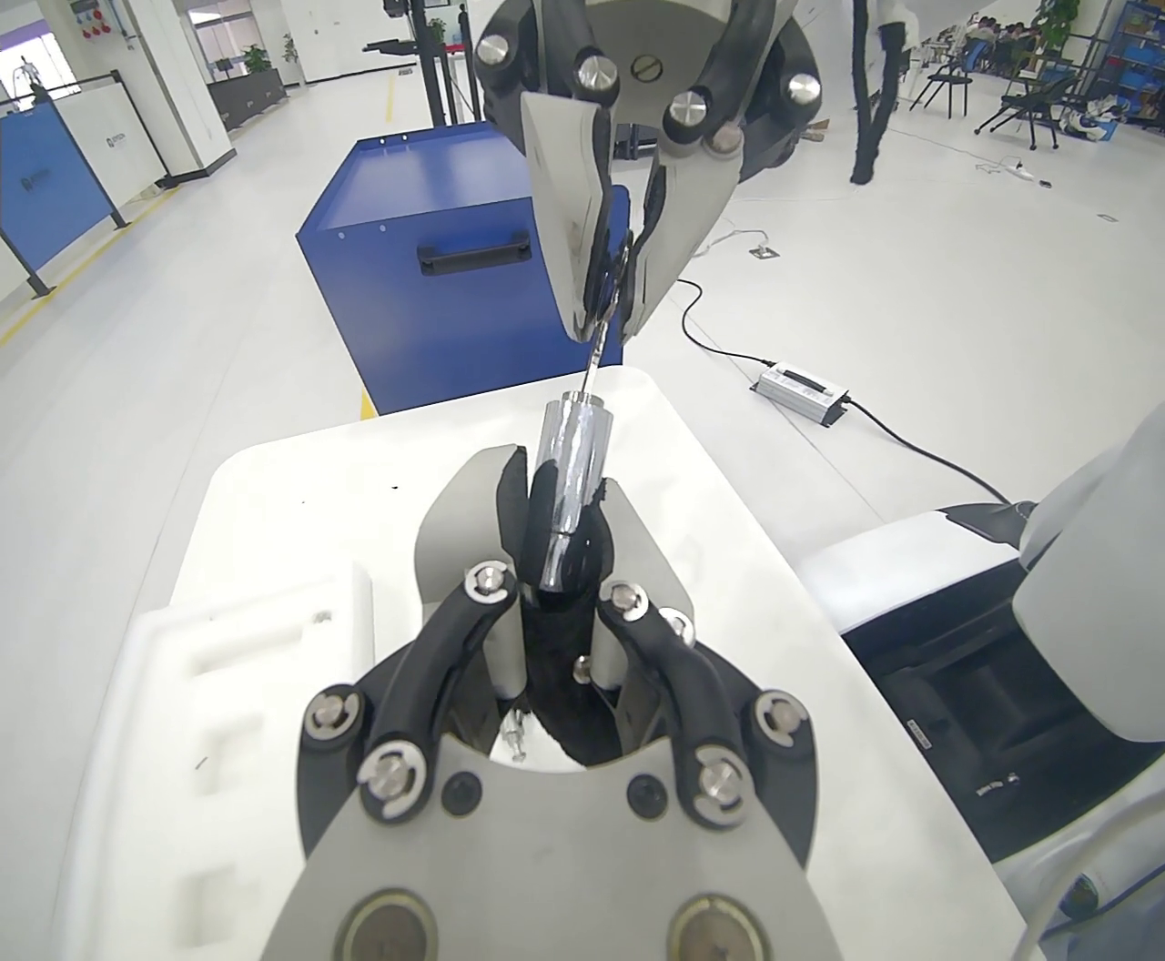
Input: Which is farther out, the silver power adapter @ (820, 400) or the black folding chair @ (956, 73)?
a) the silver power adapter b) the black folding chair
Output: b
